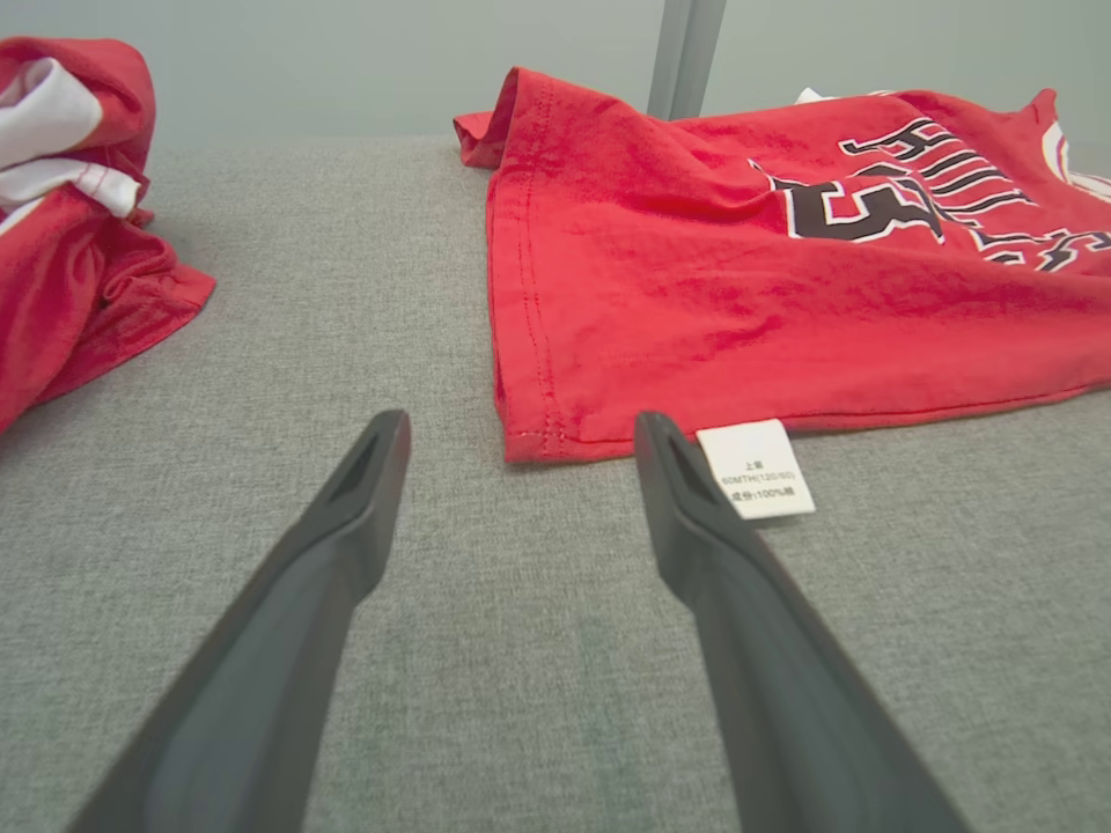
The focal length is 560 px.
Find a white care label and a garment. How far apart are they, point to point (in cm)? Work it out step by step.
White care label: at (749, 449), depth ≈ 16.7 cm
Garment: at (841, 262), depth ≈ 21.3 cm
Offset in the image plane ≈ 8.8 cm
Depth offset = 21.3 − 16.7 = 4.6 cm
Distance = √(offset in the image plane² + depth offset²) = √(8.8² + 4.6²) = 9.9 cm
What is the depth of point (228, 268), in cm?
24.4
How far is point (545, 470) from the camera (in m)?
0.171
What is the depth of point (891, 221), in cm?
24.9
